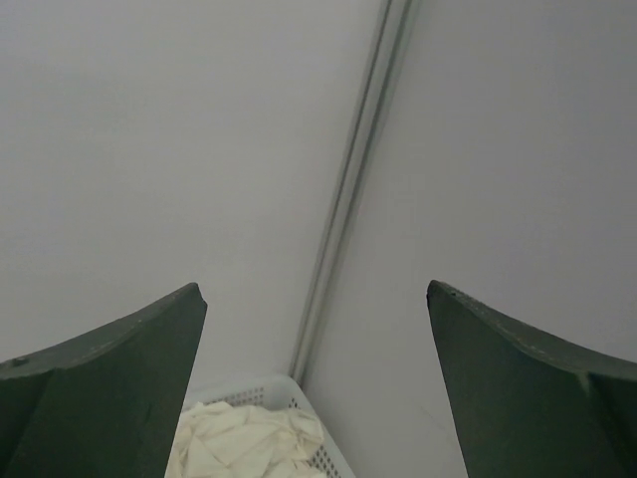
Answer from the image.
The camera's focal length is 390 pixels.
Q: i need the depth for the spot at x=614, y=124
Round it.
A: It's 0.28 metres away.
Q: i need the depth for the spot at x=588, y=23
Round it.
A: It's 0.29 metres away.
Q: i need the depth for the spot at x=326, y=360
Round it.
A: It's 0.63 metres away.
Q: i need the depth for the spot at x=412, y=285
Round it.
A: It's 0.46 metres away.
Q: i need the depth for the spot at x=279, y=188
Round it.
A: It's 0.52 metres away.
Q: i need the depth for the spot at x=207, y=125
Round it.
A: It's 0.44 metres away.
